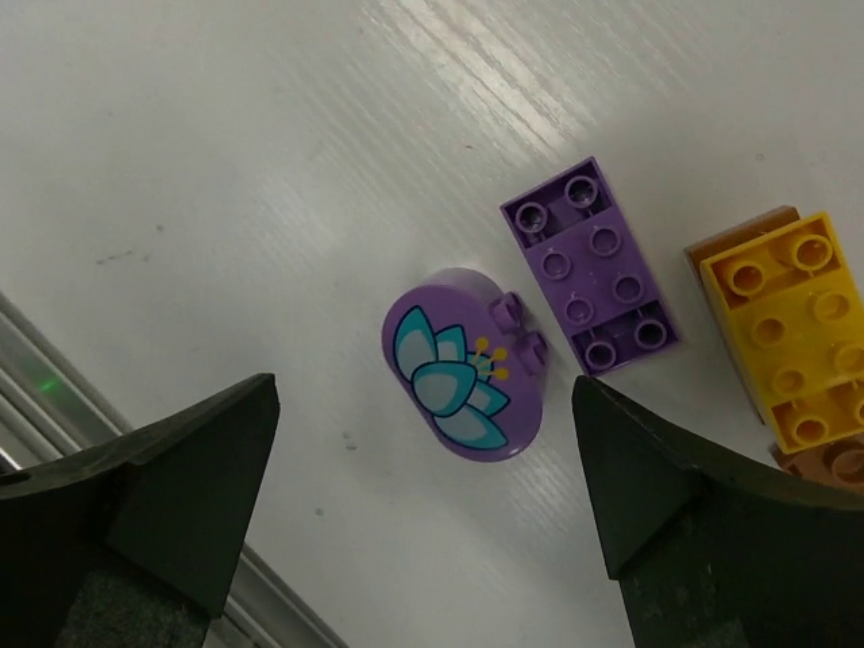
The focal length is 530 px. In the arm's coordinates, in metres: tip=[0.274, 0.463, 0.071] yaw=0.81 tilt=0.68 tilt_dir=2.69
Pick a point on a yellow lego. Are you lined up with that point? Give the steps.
Yellow lego: at (785, 300)
Spot straight below the gripper: (441, 367)
Gap right in the picture ≈ 0.095 m
Gap up in the picture ≈ 0.026 m
Picture right, in the arm's axes = (cos(yaw), sin(yaw)) = (cos(0.81), sin(0.81)) = (0.689, 0.724)
Picture up, in the arm's axes = (-sin(yaw), cos(yaw)) = (-0.724, 0.689)
Move = gap right · picture right + gap up · picture up = 0.095 · (0.689, 0.724) + 0.026 · (-0.724, 0.689) = (0.047, 0.087) m
New position = tip + move = (0.274, 0.463) + (0.047, 0.087) = (0.321, 0.550) m
Length of the move = √(0.047² + 0.087²) = 0.099 m
Lined up (within 0.02 m)? 0.099 ≥ 0.02, so no
